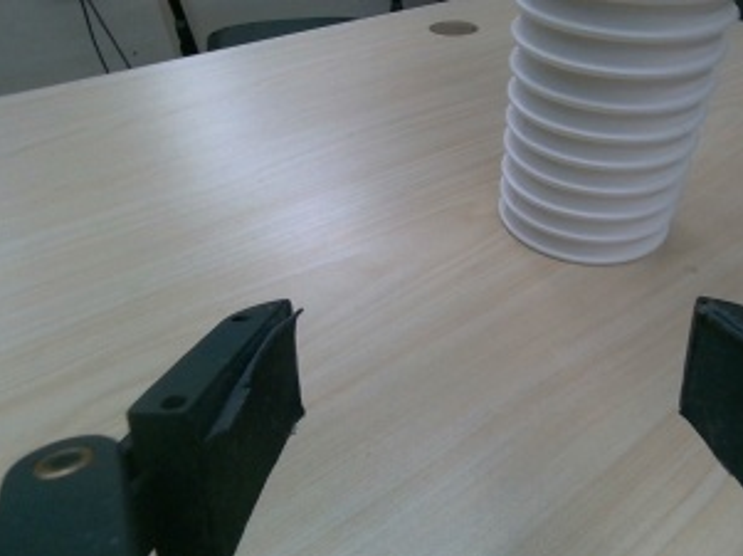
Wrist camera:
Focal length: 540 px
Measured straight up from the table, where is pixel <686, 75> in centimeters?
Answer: 8.7 cm.
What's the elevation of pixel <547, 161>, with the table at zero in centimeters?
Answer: 4.8 cm.
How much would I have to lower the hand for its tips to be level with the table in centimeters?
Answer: 8.2 cm.
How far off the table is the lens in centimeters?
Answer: 16.5 cm.
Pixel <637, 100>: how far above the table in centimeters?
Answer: 7.9 cm.
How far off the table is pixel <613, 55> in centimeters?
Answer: 9.5 cm.
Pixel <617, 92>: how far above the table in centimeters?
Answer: 8.2 cm.
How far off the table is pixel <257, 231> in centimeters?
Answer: 0.0 cm.
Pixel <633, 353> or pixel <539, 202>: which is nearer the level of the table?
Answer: Pixel <633, 353>.
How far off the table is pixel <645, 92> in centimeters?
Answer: 8.2 cm.
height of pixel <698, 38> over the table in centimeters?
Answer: 10.1 cm.
